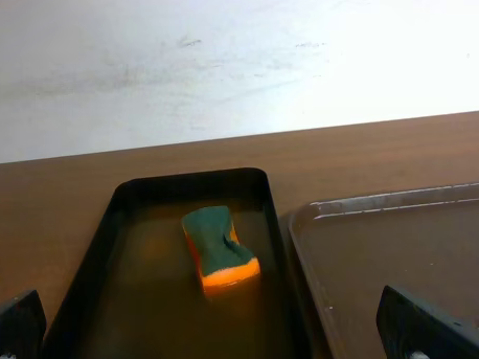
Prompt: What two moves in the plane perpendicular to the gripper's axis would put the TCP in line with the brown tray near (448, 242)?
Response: Move 23.4 cm to the right and 12.4 cm down.

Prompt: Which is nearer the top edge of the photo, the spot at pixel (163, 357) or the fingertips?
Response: The fingertips are nearer the top of the photo than the spot at pixel (163, 357).

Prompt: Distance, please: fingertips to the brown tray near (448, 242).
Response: Distance is 33.5 cm.

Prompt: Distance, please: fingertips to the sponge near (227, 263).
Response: Distance is 21.4 cm.

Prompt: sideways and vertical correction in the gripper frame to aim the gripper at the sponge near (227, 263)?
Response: To center the sponge near (227, 263) on the tool axis, the gripper moves 1.4 cm to the right and 12.5 cm down.

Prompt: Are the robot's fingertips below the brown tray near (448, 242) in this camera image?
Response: Yes.

